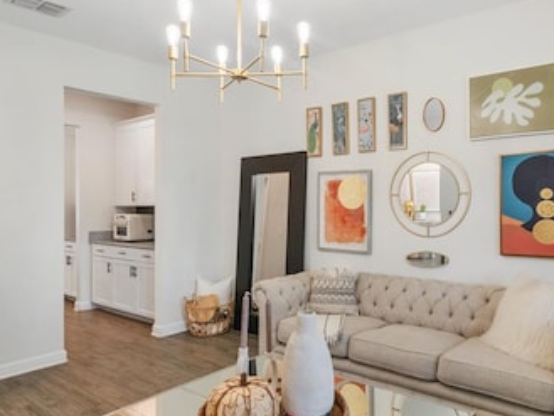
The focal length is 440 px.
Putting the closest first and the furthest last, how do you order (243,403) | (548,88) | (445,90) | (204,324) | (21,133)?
1. (243,403)
2. (548,88)
3. (445,90)
4. (21,133)
5. (204,324)

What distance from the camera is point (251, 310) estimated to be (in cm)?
434

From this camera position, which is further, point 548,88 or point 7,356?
point 7,356

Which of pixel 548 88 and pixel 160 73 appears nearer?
pixel 548 88

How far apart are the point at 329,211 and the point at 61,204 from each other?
228 cm

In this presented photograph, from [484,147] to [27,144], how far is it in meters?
3.62

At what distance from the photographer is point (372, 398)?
1.92m

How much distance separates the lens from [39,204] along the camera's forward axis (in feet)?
13.2

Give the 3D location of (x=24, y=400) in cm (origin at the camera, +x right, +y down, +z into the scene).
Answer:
(-167, 131, 335)

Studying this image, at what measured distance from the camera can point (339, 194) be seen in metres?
3.99

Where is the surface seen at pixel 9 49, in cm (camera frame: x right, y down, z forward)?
(-205, -125, 385)

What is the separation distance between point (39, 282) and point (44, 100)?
1.51m

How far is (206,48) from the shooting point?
4.10 m

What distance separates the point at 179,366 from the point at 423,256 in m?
2.21

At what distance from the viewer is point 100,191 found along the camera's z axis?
20.5 ft

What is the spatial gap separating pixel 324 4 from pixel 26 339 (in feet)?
11.5

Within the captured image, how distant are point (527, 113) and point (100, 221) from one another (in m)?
5.34

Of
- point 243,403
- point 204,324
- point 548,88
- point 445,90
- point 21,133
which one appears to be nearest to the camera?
point 243,403

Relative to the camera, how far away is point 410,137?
3.50m

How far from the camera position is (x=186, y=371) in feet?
12.3

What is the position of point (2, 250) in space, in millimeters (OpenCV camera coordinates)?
(-2080, 325, 3840)

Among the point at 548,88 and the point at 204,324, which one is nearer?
the point at 548,88

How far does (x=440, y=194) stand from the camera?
332cm
